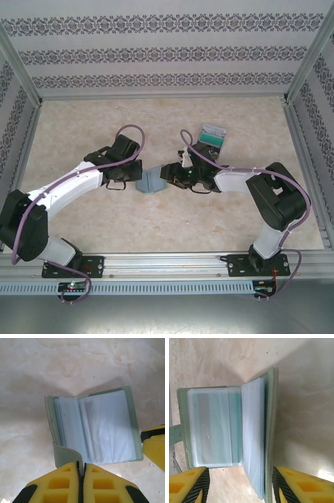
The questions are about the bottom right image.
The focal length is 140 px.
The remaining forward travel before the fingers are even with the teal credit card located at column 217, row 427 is 2 inches.
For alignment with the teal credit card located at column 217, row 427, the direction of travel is left.
